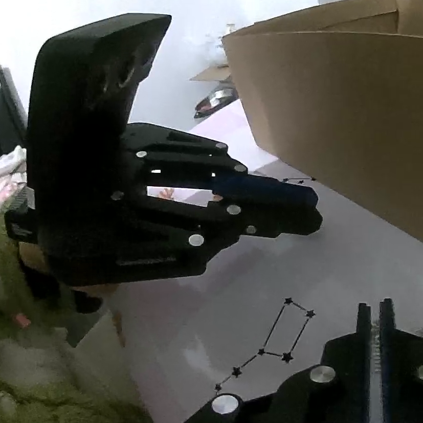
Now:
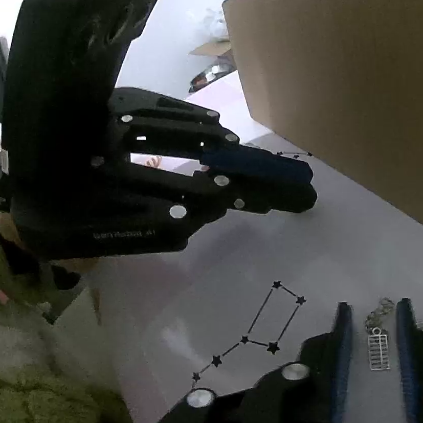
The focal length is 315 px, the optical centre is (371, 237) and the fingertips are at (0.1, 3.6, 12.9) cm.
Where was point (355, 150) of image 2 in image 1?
[354, 175]
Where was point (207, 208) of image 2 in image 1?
[222, 235]
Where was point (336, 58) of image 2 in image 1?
[330, 93]
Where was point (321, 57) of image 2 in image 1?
[316, 91]
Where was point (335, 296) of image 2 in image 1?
[346, 306]
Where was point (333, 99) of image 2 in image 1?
[330, 129]
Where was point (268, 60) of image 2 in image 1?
[268, 93]
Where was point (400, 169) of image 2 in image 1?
[395, 190]
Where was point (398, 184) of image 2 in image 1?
[395, 204]
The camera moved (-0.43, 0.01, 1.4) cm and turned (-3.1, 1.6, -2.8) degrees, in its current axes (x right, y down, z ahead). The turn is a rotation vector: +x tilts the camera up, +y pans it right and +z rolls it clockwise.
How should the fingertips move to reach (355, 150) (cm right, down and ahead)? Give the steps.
Same point in image 1: (354, 175)
Lens distortion: small
Without the rotation = (354, 175) rotated by (3.1, -1.6, 2.8) degrees = (348, 156)
Parallax in x = 348 - 355 = -7 px, too small to triangulate
Depth ≈ 16.7 cm
Right of the camera = (x - centre x) · depth / focal length = (355 - 371) · 16.7 / 315 = -0.8 cm
Down from the camera = (y - centre y) · depth / focal length = (150 - 237) · 16.7 / 315 = -4.6 cm
From the fingertips = (right, down, depth) - fingertips = (-0.8, -4.6, 16.7) - (0.1, 3.6, 12.9) = (-0.9, -8.2, 3.8) cm
Between the fingers? no
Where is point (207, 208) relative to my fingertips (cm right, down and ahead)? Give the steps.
Same point in image 1: (222, 235)
Lens distortion: too large to triangulate
Depth ≈ 12.1 cm
Right of the camera ≈ -7.0 cm
Down from the camera ≈ -1.2 cm
From the fingertips = (right, down, depth) - fingertips = (-7.0, -1.2, 12.1) - (0.1, 3.6, 12.9) = (-7.1, -4.8, -0.8) cm
Between the fingers? no
